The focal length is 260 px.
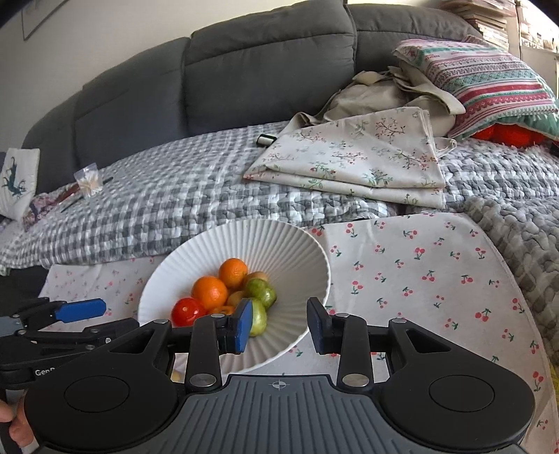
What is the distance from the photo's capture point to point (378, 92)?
49.7 cm

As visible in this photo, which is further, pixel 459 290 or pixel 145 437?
pixel 459 290

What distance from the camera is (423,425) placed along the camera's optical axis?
38 mm

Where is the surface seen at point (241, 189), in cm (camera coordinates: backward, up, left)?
(-39.9, 8.3, 6.0)

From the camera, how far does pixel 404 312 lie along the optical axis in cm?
23.4

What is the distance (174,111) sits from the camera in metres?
0.78

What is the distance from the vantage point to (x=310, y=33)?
0.61 metres

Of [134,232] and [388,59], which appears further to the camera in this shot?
[388,59]

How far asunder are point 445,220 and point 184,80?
902mm

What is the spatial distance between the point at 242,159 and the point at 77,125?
966 mm

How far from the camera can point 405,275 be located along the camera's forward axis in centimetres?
26.6

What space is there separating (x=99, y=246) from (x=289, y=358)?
0.40m

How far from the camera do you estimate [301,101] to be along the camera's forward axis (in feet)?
2.25

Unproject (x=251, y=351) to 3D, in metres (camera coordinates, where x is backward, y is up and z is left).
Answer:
(-0.214, -0.095, 0.025)

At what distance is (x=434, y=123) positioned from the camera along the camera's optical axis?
0.39 meters

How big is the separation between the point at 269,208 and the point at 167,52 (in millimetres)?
860

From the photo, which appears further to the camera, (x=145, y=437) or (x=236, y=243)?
(x=236, y=243)

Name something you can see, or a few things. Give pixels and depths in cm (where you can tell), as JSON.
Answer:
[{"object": "striped pillow", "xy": [489, 77]}, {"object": "white ribbed bowl", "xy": [266, 241], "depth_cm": 32.7}, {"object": "oval green fruit", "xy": [258, 316]}, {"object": "cherry-print cloth", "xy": [419, 279], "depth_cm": 25.3}, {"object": "red tomato", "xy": [187, 311], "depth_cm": 23.5}]
